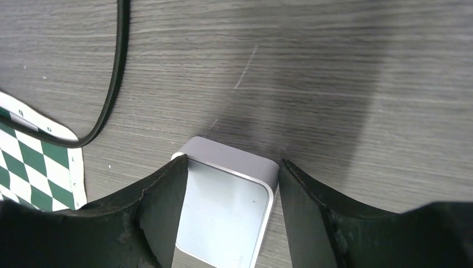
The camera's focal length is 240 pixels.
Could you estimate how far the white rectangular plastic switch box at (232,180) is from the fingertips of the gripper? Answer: 11mm
